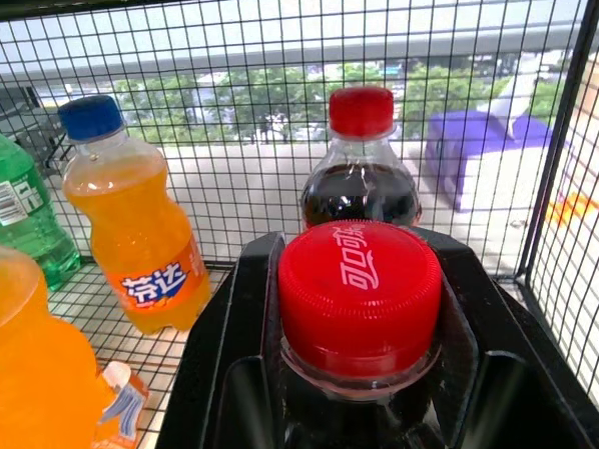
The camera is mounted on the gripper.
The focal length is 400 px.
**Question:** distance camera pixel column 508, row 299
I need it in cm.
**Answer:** I'd estimate 7 cm.

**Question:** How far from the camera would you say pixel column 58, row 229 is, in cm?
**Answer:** Depth: 33 cm.

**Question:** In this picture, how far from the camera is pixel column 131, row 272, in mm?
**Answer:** It's 240 mm away.

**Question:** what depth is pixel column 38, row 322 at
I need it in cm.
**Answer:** Close to 15 cm.

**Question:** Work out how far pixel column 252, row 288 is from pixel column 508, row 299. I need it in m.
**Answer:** They're about 0.05 m apart.

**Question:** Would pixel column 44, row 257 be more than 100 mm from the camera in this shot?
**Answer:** Yes

